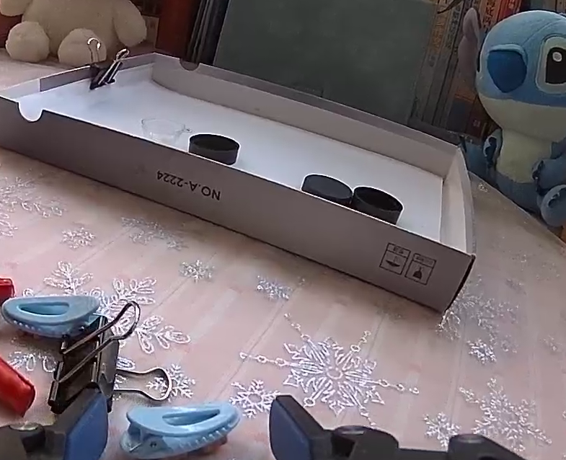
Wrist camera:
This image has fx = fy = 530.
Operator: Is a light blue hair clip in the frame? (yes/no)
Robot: Yes.
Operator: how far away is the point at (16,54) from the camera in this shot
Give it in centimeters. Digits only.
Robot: 50
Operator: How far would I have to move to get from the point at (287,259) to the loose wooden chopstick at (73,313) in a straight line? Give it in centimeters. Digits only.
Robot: Not in frame.
